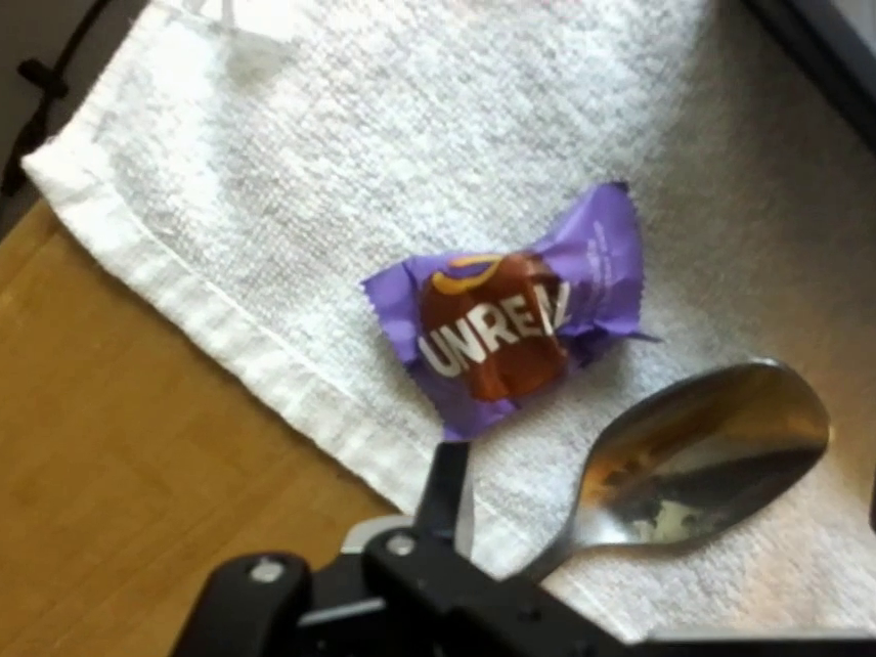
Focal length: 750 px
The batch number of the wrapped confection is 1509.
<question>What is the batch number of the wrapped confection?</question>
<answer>The batch number of the wrapped confection is 1509.</answer>
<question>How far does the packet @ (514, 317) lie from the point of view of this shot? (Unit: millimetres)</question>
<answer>163mm</answer>
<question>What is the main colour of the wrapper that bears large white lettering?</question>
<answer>The wrapper is mainly purple.</answer>
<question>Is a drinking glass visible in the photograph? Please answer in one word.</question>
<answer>No</answer>
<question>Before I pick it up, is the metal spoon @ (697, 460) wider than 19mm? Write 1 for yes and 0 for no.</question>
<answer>1</answer>
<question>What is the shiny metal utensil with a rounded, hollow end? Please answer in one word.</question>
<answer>Spoon</answer>
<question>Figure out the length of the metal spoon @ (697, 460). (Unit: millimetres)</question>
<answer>76mm</answer>
